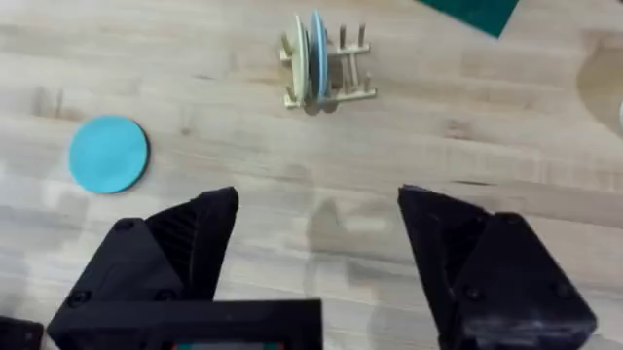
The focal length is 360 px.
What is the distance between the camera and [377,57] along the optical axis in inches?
20.14

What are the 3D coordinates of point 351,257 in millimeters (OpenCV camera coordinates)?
(48, 117, 478)

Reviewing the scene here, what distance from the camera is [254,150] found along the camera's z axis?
50.4cm

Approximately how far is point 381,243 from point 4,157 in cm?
56.2

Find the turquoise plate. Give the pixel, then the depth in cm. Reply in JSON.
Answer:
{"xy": [110, 154], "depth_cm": 51.2}

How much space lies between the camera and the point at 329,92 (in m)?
0.492

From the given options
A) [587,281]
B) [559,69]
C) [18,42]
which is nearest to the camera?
[587,281]

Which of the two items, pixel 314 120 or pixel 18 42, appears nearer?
pixel 314 120

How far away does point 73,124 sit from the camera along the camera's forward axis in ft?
1.724

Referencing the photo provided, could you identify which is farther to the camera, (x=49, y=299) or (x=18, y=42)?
(x=18, y=42)

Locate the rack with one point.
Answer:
(326, 68)

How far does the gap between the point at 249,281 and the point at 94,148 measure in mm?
295

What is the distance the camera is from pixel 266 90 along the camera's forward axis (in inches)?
20.25

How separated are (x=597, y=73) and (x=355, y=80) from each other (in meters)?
0.333

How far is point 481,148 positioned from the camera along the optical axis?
1.597 ft

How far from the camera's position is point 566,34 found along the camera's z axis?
0.501 m

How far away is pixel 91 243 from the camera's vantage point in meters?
0.502

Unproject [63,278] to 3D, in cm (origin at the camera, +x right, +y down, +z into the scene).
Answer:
(-35.3, 15.3, 49.8)

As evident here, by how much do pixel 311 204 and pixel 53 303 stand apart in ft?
1.268
